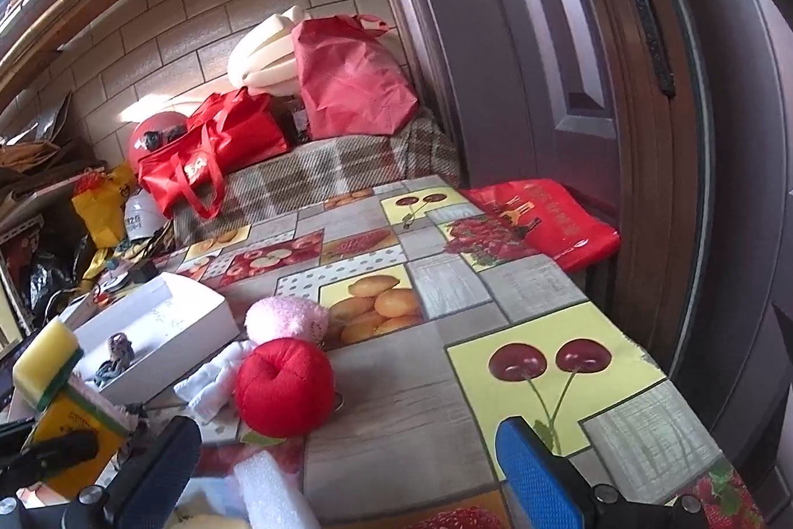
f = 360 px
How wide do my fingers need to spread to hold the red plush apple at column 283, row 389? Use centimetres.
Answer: 6.2
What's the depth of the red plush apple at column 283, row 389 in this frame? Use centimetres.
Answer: 20.1
